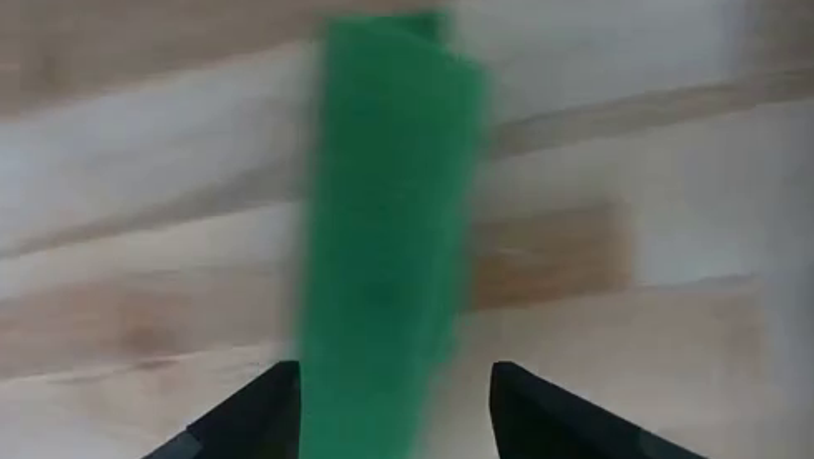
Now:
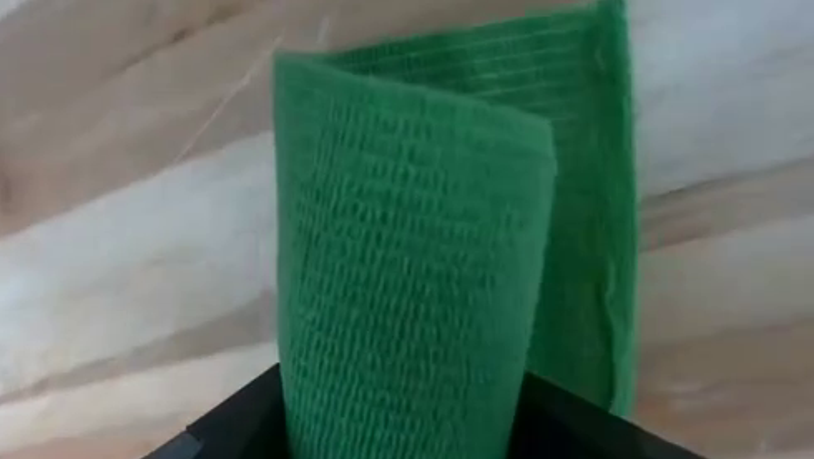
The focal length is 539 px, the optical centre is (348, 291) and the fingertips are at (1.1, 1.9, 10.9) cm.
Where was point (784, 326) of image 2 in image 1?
[574, 212]
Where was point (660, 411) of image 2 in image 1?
[499, 266]
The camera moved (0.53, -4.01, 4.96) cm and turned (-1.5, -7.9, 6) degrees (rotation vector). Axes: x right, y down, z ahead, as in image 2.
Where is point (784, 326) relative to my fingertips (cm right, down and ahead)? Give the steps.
In image 1: (574, 212)
Lens distortion: small
Corrected for the turn = (574, 212) rotated by (1.5, 7.9, -6) degrees = (657, 162)
Parallax in y = 162 - 326 = -164 px
Pixels from centre = 162 - 291 = -129 px
Depth = (focal length * move down - pixels from centre * move ahead) / parallax = (539 * (-4.01) - (-129) * 4.96) / (-164) = (-2161.39 - (-639.84)) / (-164) = -1521.55 / (-164) = 9.3 cm
Right of the camera = (x - centre x) * depth / focal length = (784 - 348) * 9.3 / 539 = 7.5 cm
Down from the camera = (y - centre y) * depth / focal length = (326 - 291) * 9.3 / 539 = 0.6 cm
From the fingertips = (right, down, depth) - fingertips = (7.5, 0.6, 9.3) - (1.1, 1.9, 10.9) = (6.4, -1.3, -1.6) cm
Is that point where the fingertips would close? no
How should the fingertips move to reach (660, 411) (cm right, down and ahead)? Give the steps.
In image 1: (499, 266)
Lens distortion: small
Corrected for the turn = (499, 266) rotated by (1.5, 7.9, -6) degrees = (579, 230)
Parallax in y = 230 - 411 = -181 px
Pixels from centre = 230 - 291 = -61 px
Depth = (focal length * move down - pixels from centre * move ahead) / parallax = (539 * (-4.01) - (-61) * 4.96) / (-181) = (-2161.39 - (-302.56)) / (-181) = -1858.83 / (-181) = 10.3 cm
Right of the camera = (x - centre x) * depth / focal length = (660 - 348) * 10.3 / 539 = 6.0 cm
Down from the camera = (y - centre y) * depth / focal length = (411 - 291) * 10.3 / 539 = 2.3 cm
From the fingertips = (right, down, depth) - fingertips = (6.0, 2.3, 10.3) - (1.1, 1.9, 10.9) = (4.9, 0.4, -0.6) cm
Is that point where the fingertips would close? maybe
